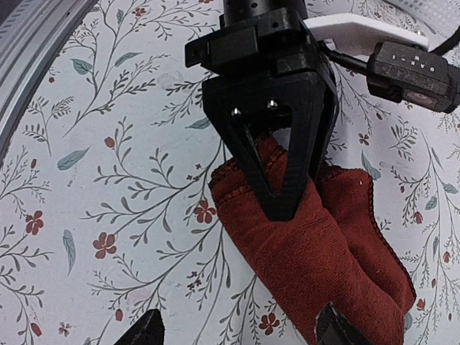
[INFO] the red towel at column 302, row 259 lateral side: right
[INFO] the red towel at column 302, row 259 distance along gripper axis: 4.1 cm
